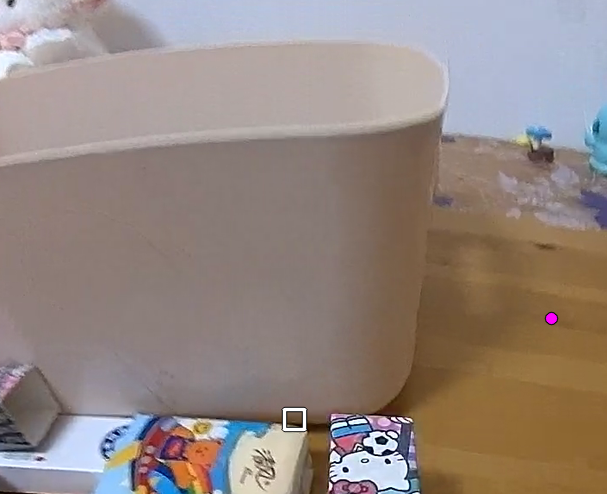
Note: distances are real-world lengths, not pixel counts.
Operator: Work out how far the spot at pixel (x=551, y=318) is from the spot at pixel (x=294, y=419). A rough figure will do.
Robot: The Euclidean distance from the spot at pixel (x=551, y=318) to the spot at pixel (x=294, y=419) measures 6 inches.
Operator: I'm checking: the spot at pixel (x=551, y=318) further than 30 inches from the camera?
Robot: No
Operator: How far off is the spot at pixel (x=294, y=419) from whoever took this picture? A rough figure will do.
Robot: The z-distance from the camera to the spot at pixel (x=294, y=419) is 9 inches.
